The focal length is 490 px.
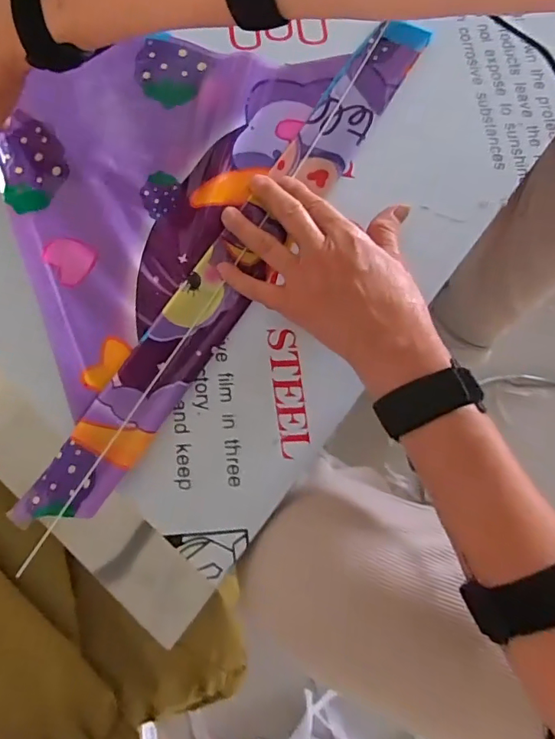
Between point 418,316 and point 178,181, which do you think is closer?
point 418,316

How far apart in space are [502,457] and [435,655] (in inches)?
5.46

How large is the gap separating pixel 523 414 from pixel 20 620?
30.22 inches

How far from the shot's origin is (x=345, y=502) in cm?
41.6

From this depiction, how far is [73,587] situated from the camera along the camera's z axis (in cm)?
43.5

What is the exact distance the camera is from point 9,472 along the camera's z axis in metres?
0.36

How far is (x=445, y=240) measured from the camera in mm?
438

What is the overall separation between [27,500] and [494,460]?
300 mm

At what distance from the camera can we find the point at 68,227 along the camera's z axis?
1.212 ft

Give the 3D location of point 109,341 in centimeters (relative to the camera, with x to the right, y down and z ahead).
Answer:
(-13.6, -2.4, 37.6)

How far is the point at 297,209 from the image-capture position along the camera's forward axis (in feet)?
1.22

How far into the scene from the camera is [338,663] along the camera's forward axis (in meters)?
0.38

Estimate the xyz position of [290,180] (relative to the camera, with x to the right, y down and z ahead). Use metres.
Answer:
(0.009, -0.164, 0.406)

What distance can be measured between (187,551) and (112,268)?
0.716ft

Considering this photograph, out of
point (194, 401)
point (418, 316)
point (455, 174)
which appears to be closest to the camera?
point (418, 316)

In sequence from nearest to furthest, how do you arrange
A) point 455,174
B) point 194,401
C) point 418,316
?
point 418,316 < point 194,401 < point 455,174

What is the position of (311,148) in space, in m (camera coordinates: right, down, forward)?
(0.028, -0.197, 0.416)

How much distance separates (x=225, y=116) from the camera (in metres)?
0.40

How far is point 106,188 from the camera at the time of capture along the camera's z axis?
14.87 inches

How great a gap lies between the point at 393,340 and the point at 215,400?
0.14m

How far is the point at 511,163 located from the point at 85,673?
55.1 centimetres

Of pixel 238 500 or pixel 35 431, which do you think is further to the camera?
pixel 238 500
